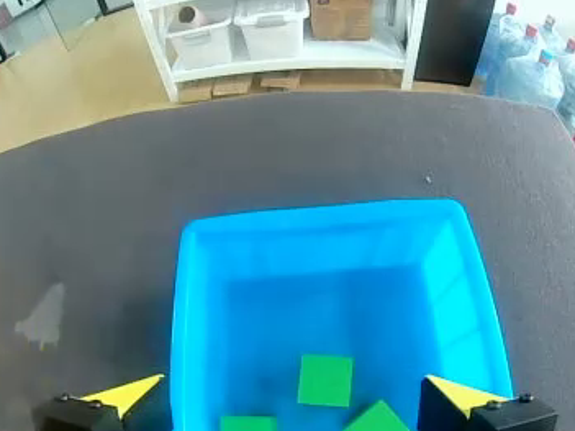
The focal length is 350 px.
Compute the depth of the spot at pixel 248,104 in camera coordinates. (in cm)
around 37.2 centimeters
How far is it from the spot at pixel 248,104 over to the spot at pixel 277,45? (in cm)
around 114.1 centimeters
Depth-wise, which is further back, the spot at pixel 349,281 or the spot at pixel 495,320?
the spot at pixel 349,281
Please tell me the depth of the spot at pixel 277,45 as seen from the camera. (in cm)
around 134.3 centimeters
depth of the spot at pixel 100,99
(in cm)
around 174.5 centimeters
